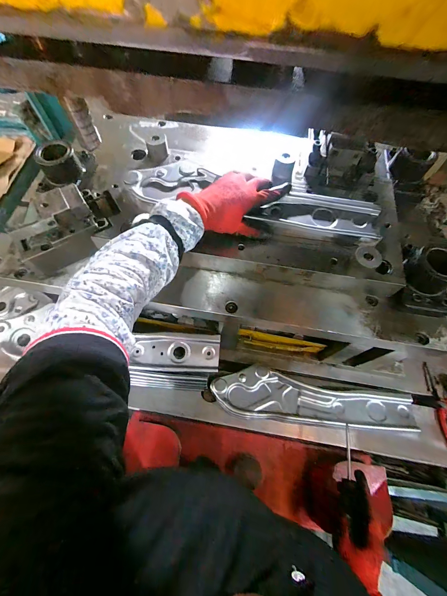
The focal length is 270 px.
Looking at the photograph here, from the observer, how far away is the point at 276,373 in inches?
23.83

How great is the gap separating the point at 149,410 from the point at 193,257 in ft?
1.240

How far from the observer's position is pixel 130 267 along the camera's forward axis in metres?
0.296

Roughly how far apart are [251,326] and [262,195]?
306 mm

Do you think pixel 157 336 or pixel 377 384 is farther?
pixel 377 384

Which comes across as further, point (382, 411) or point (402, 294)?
point (382, 411)

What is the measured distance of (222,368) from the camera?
0.671 metres

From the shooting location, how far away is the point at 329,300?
1.634ft

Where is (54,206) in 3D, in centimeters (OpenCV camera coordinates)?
(-27.7, -15.0, 43.5)

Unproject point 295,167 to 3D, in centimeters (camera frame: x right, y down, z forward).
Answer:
(14.6, -26.5, 54.2)

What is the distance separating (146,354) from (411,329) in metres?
0.497

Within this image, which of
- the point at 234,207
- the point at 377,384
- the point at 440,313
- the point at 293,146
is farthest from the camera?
the point at 377,384

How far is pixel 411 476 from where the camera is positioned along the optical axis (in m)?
0.820

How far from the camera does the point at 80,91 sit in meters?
0.239

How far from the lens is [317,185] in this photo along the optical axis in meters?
0.530

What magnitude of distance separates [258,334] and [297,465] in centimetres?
31.7

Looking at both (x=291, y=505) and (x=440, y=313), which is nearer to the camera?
(x=440, y=313)

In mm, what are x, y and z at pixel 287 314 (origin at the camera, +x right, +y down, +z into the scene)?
(140, 36, 581)

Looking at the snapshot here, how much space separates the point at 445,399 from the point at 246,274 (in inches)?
23.33

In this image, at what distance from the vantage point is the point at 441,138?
227mm

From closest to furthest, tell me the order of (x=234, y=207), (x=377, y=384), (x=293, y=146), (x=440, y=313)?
(x=234, y=207) < (x=440, y=313) < (x=293, y=146) < (x=377, y=384)

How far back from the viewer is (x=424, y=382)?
683 mm

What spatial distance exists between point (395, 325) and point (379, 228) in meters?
0.174
